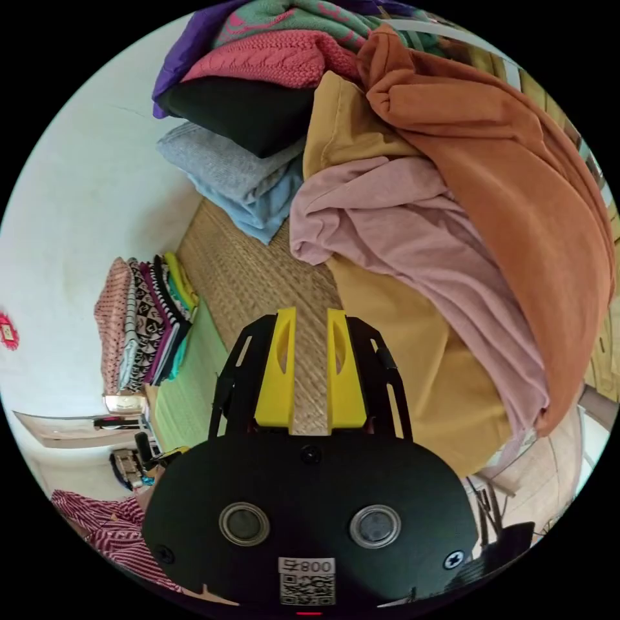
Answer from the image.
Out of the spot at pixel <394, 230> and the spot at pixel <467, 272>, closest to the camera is the spot at pixel <467, 272>.
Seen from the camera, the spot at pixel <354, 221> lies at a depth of 0.20 m.
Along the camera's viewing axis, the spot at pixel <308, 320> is 0.26 m out.
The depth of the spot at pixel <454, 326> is 0.16 m.
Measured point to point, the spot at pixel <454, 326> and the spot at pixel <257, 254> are 0.33 m apart.
